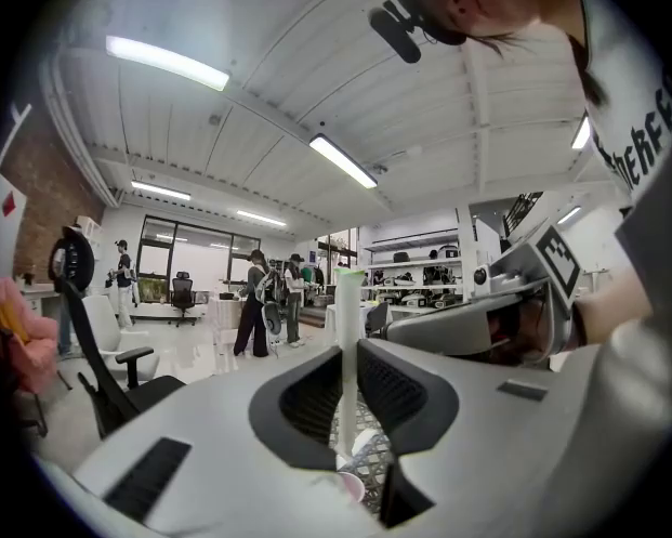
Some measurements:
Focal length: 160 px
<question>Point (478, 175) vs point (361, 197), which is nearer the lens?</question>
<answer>I'd say point (478, 175).</answer>
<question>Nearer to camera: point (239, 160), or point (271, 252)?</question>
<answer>Point (239, 160) sits closer.</answer>
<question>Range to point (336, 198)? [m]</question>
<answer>Maybe 3.09 m.</answer>
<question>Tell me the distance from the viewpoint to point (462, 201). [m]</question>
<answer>Looks like 2.36 m.</answer>
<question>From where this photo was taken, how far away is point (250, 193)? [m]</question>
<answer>Estimated at 2.72 m.</answer>
